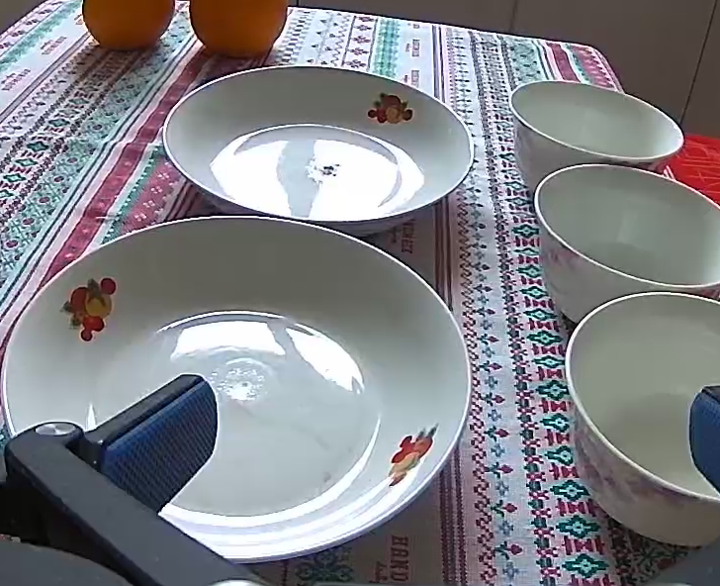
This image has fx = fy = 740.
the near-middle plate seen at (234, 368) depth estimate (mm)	289
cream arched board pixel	Not in view.
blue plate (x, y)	Not in the image.
